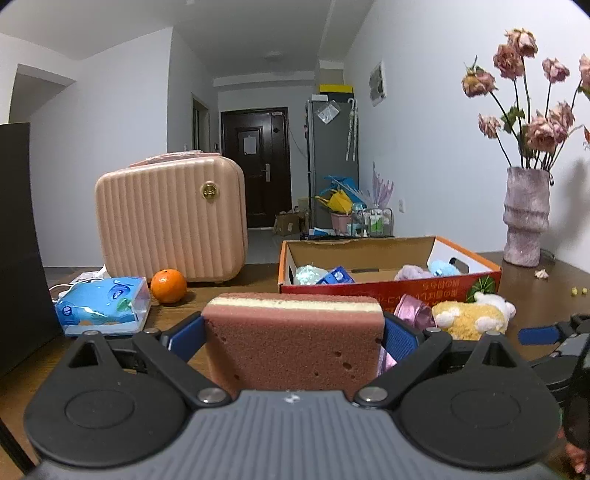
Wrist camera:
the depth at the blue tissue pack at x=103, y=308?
307 mm
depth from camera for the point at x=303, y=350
128 mm
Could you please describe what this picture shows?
A black gripper holds a pink sponge-like block over a wooden table with a pink case, an orange, a blue packet, an open cardboard box, a plush toy and a vase of dried-looking flowers, with a hallway and door behind.
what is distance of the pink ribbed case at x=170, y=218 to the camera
463 mm
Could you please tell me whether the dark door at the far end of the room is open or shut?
The dark door is shut.
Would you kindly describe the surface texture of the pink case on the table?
It has vertical ribs running along its surface.
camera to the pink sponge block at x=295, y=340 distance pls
127 mm
